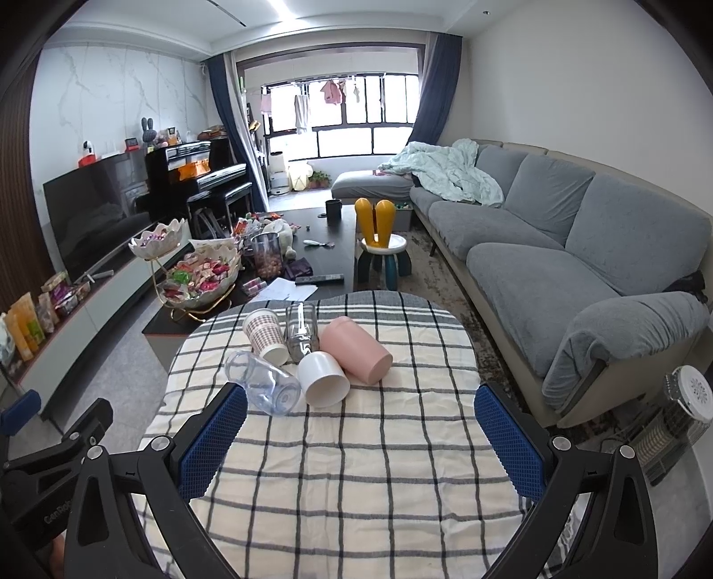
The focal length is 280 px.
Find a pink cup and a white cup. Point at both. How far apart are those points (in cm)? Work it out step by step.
Pink cup: at (357, 352), depth ≈ 40.5 cm
White cup: at (325, 385), depth ≈ 36.8 cm
Offset across the image ≈ 5.9 cm
Depth offset = 40.5 - 36.8 = 3.7 cm
Straight-line distance = √(offset across the image² + depth offset²) = √(5.9² + 3.7²) = 7.0 cm
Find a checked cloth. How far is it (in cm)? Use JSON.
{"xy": [390, 481], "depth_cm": 29.0}
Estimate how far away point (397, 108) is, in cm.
371.4
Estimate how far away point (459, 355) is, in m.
0.46
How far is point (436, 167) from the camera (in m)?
2.12
